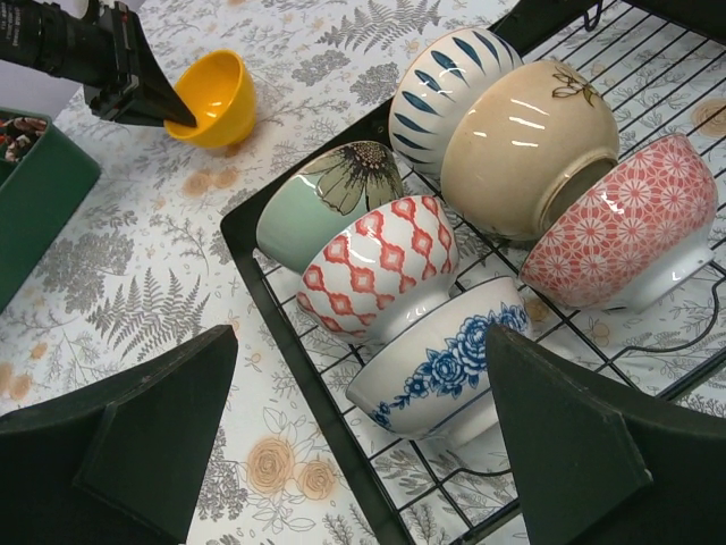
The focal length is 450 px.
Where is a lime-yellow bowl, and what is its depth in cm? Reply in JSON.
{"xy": [216, 87], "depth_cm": 50.7}
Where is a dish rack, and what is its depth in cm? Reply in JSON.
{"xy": [659, 73], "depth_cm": 36.7}
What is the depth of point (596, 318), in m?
0.30
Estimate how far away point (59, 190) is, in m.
0.54
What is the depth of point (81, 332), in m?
0.47
